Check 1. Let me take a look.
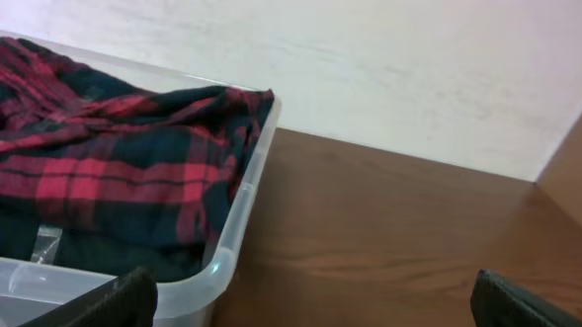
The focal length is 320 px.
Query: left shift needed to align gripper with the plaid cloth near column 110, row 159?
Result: Yes
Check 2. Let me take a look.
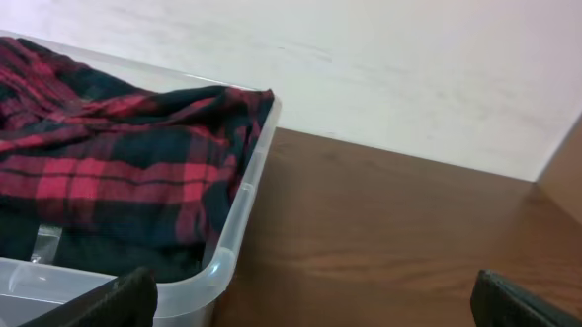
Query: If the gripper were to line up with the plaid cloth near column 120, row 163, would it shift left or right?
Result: left
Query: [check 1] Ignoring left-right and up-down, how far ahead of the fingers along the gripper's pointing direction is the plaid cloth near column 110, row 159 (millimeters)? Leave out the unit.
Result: 116
